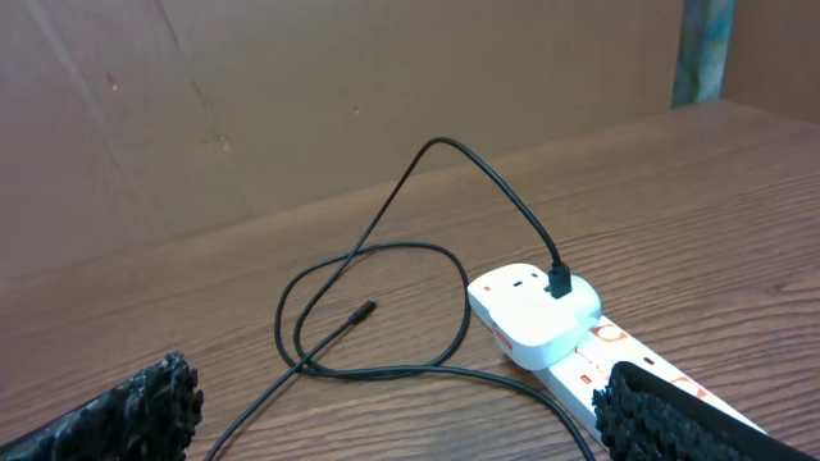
[request] How much lateral travel brings the tool tip in line with the white adapter at x=561, y=341? [cm]
[reply] I'd say 9.4 cm right.
[request] 7 cm forward along the gripper axis — would that still leave it short of the white adapter at x=561, y=341? Answer yes or no.
[reply] Yes
[request] L/R offset to the connector at x=559, y=287 from the tips? [cm]
[reply] 9.5 cm right, roughly.
[request] if the hand moves 27 cm straight ahead, does it still fall short of the connector at x=559, y=287
Answer yes or no.
[reply] No
